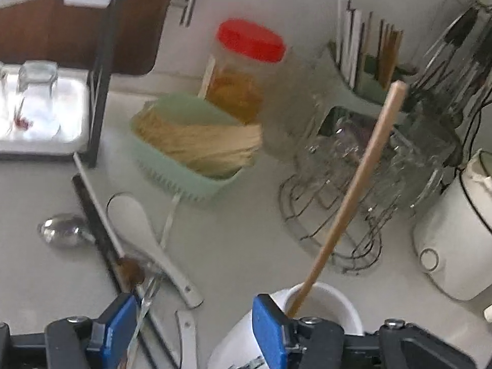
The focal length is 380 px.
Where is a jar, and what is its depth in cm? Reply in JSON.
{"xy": [247, 53], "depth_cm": 45.0}
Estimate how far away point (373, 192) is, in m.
0.495
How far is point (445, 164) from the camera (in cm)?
52.5
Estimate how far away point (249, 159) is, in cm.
42.1
